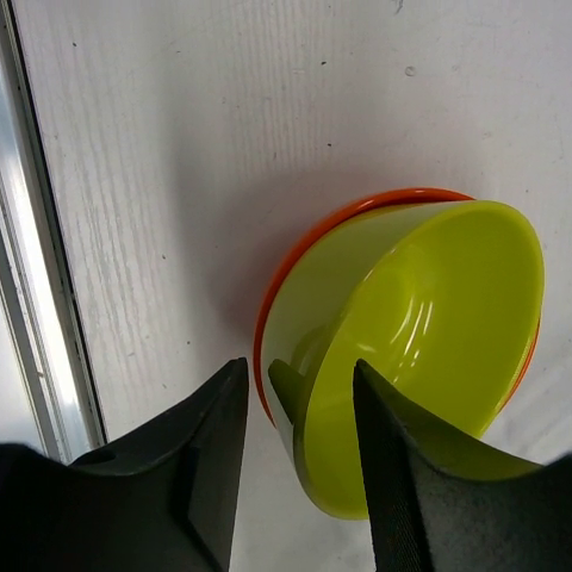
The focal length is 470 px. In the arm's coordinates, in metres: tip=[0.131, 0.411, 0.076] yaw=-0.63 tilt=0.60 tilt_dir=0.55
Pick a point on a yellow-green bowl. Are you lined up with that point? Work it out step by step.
Yellow-green bowl: at (435, 334)
Where the gripper would land, going straight down: (297, 349)
Gap right in the image ≈ 0.068 m
Gap up in the image ≈ -0.015 m, after correcting for the viewing angle (in raw pixels, the point is above the landing spot)
Image right, in the arm's axes = (cos(yaw), sin(yaw)) = (cos(-0.63), sin(-0.63)) = (0.808, -0.589)
Image up, in the arm's axes = (-sin(yaw), cos(yaw)) = (0.589, 0.808)
Move = gap right × image right + gap up × image up = 0.068 × (0.808, -0.589) + (-0.015) × (0.589, 0.808) = (0.046, -0.052) m
New position = tip + move = (0.131, 0.411) + (0.046, -0.052) = (0.177, 0.359) m
Length of the move = √(0.046² + (-0.052)²) = 0.069 m
Lined up (within 0.02 m)? 0.069 ≥ 0.02, so no
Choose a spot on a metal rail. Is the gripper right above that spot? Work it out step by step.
Metal rail: at (6, 238)
Where the gripper would land, going straight down: (297, 349)
Gap right in the image ≈ -0.097 m
Gap up in the image ≈ 0.028 m
Image right, in the arm's axes = (cos(yaw), sin(yaw)) = (cos(-0.63), sin(-0.63)) = (0.808, -0.589)
Image up, in the arm's axes = (-sin(yaw), cos(yaw)) = (0.589, 0.808)
Move = gap right × image right + gap up × image up = -0.097 × (0.808, -0.589) + 0.028 × (0.589, 0.808) = (-0.062, 0.080) m
New position = tip + move = (0.131, 0.411) + (-0.062, 0.080) = (0.069, 0.491) m
Length of the move = √((-0.062)² + 0.080²) = 0.101 m
Lined up (within 0.02 m)? 0.101 ≥ 0.02, so no
